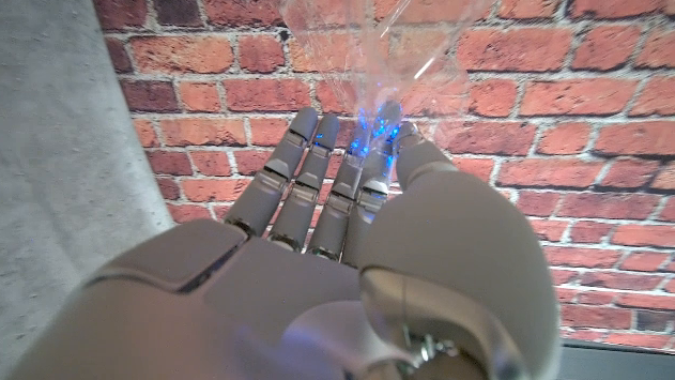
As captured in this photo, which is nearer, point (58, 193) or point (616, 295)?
point (58, 193)

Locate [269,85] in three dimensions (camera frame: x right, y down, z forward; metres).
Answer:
(-0.133, -0.188, 0.472)

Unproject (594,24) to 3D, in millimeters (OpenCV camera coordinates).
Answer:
(402, -239, 372)

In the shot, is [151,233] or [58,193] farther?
[151,233]

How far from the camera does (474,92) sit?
0.432 meters

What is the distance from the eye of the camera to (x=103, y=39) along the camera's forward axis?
472 mm

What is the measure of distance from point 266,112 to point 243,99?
0.051 meters

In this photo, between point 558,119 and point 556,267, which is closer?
point 558,119

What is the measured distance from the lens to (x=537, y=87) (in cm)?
41.6

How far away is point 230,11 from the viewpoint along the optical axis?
427 mm

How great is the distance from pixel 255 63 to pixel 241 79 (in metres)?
0.042

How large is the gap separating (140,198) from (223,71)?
1.308 ft

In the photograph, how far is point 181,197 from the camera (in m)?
0.614

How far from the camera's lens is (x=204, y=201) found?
0.613 m

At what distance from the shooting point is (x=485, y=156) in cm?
47.9

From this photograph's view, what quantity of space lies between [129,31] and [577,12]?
0.763 metres

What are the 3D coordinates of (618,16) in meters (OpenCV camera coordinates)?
(0.432, -0.246, 0.366)

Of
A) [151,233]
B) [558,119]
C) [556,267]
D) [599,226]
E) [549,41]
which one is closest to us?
[549,41]

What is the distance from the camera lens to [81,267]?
49.6cm

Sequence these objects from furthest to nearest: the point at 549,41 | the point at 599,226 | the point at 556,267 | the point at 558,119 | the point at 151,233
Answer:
the point at 151,233, the point at 556,267, the point at 599,226, the point at 558,119, the point at 549,41

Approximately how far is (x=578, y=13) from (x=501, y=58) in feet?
0.366

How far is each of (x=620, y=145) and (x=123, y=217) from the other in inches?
42.04

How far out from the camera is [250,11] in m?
0.424
